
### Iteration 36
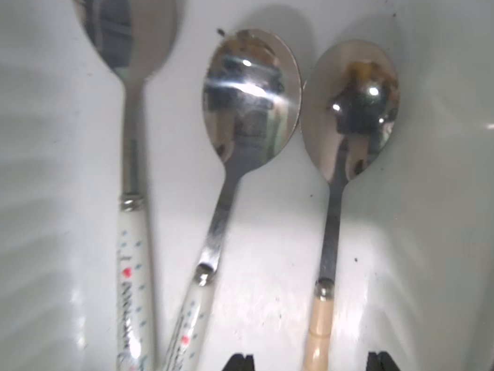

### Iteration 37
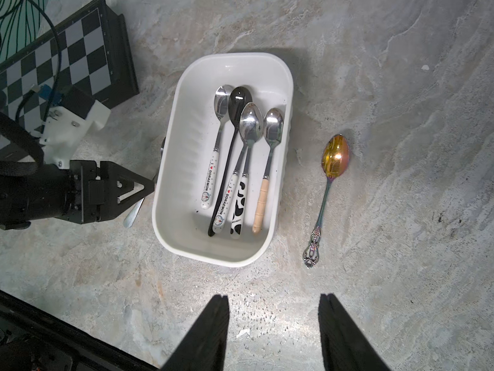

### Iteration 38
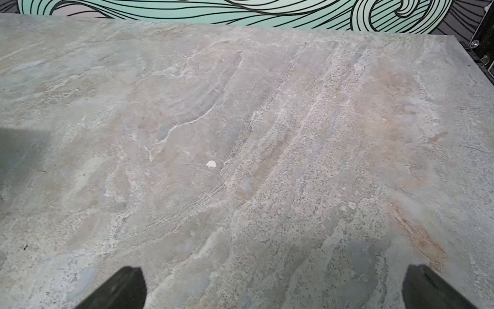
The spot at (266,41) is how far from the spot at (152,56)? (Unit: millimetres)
147 mm
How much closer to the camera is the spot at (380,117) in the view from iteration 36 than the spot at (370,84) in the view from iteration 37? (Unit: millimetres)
167 mm
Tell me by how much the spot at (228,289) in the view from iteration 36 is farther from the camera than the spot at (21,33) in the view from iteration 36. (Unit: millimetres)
28 mm
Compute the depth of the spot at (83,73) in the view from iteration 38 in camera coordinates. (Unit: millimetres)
322 mm
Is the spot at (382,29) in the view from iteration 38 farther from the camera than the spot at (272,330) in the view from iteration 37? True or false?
true
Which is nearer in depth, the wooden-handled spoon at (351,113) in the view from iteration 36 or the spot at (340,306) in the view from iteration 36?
the wooden-handled spoon at (351,113) in the view from iteration 36
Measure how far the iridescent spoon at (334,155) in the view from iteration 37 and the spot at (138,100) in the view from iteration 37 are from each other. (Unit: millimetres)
347 mm
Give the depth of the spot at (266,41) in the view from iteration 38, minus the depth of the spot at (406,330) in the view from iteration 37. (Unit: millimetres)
126 mm
